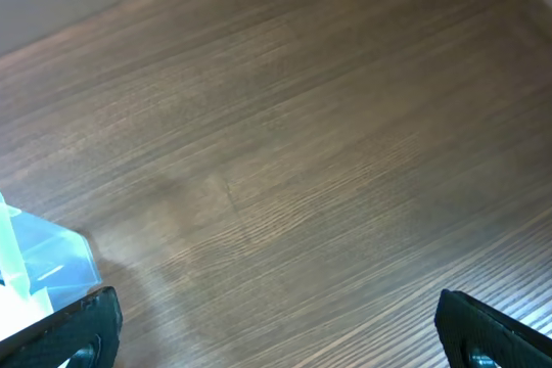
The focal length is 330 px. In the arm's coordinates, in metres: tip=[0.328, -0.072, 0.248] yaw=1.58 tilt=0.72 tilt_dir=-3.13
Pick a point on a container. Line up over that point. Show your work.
Container: at (21, 264)
Where the gripper would land: (286, 288)
Offset right in the picture ≈ -0.192 m
Offset up in the picture ≈ 0.017 m
Picture right, in the arm's axes = (cos(yaw), sin(yaw)) = (cos(1.58), sin(1.58)) = (-0.009, 1.000)
Picture up, in the arm's axes = (-sin(yaw), cos(yaw)) = (-1.000, -0.009)
Move = offset right × picture right + offset up × picture up = -0.192 × (-0.009, 1.000) + 0.017 × (-1.000, -0.009) = (-0.015, -0.192) m
Target = tip + move = (0.328, -0.072) + (-0.015, -0.192) = (0.313, -0.264) m
Distance to move = √((-0.015)² + (-0.192)²) = 0.193 m
Lined up before moving (within 0.02 m)? 0.193 ≥ 0.02, so no
